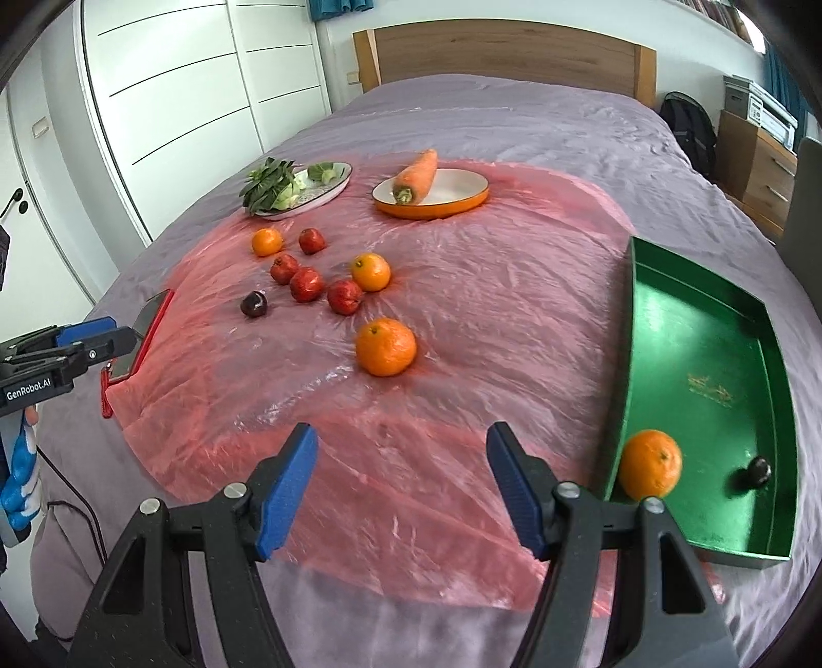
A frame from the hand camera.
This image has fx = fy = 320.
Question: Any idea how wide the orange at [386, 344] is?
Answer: 0.044 metres.

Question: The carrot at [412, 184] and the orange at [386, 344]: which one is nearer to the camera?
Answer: The orange.

